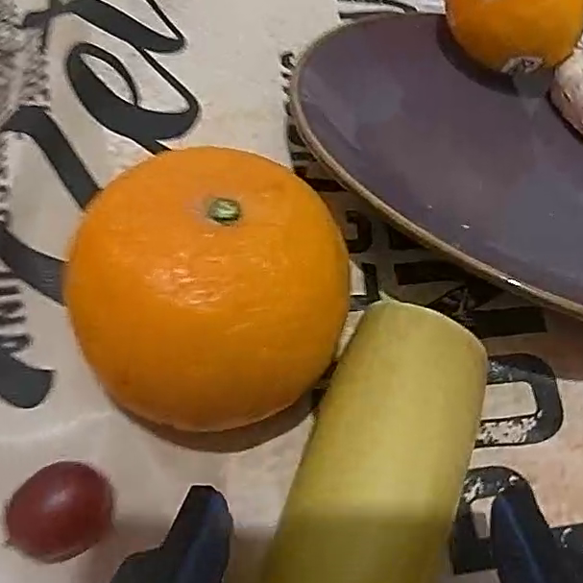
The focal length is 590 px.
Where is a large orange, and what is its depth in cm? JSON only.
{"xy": [208, 297], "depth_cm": 10.7}
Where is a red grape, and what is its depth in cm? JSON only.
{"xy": [60, 522], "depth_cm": 11.6}
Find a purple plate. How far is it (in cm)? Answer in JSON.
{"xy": [458, 162], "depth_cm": 18.9}
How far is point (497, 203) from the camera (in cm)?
18.1
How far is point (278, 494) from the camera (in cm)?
13.6
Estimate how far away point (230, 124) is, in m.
0.194
